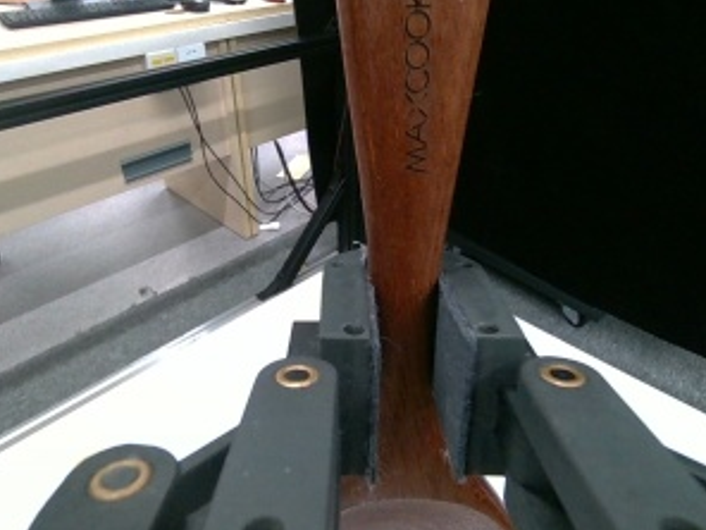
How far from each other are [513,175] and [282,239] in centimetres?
79.7

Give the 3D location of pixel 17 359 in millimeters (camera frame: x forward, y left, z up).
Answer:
(1300, 863, -243)

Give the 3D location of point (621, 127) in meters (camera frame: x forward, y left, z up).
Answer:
(1.126, -0.581, 0.297)

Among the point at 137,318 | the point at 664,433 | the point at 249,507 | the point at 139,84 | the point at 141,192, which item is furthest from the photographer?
the point at 141,192

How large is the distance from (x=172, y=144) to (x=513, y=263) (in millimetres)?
1045

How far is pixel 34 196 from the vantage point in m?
1.24

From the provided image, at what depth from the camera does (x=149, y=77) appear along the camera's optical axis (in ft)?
3.32

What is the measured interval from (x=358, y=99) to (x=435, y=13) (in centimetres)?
1.6

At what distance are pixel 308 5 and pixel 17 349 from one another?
116.4 centimetres

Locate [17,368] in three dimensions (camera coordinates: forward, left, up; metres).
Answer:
(1.277, 0.848, -0.263)

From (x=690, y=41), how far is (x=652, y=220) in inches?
15.42

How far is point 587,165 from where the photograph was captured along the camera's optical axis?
4.006ft

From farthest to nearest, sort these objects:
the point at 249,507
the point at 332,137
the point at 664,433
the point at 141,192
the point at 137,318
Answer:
the point at 141,192 → the point at 332,137 → the point at 137,318 → the point at 664,433 → the point at 249,507

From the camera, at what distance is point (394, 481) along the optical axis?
10.7 cm

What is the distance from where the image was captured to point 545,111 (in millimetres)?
1225

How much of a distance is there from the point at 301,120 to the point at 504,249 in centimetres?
78.4

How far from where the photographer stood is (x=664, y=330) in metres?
1.31

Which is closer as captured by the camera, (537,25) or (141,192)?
(537,25)

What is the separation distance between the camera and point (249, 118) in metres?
1.57

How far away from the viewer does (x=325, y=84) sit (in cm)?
143.2

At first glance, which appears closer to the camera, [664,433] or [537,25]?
[664,433]

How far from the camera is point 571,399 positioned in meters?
0.07
